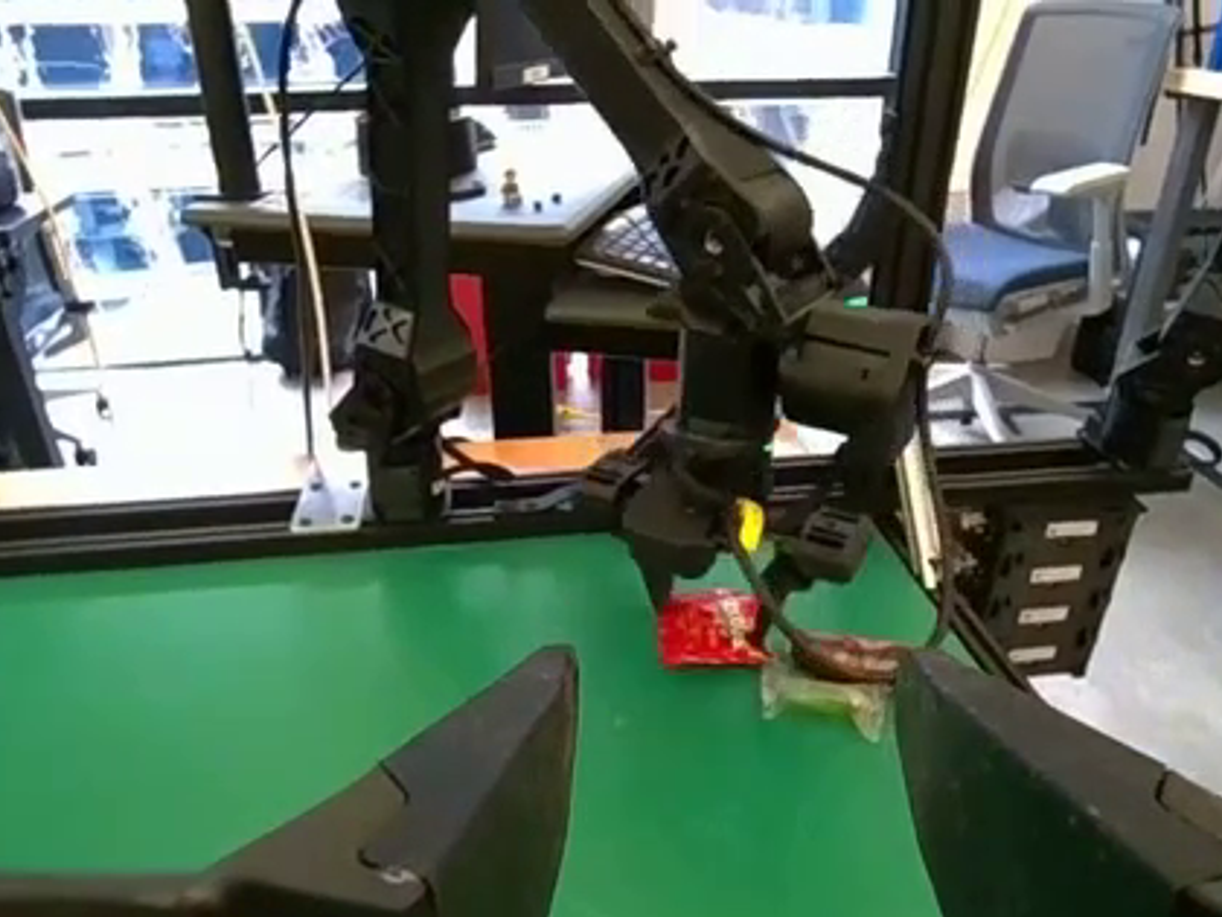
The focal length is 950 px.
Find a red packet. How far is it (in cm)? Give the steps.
Position in the image: (705, 624)
Edges: (659, 628), (752, 628)
Size in pixels = 752 − 659 = 93 px
Real size ≈ 5.8 cm
Depth = focal length × real size / size in pixels = 950 × 5.8 / 93 = 59.2 cm
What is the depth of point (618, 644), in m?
0.596
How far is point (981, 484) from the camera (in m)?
0.749
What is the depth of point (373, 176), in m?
0.583
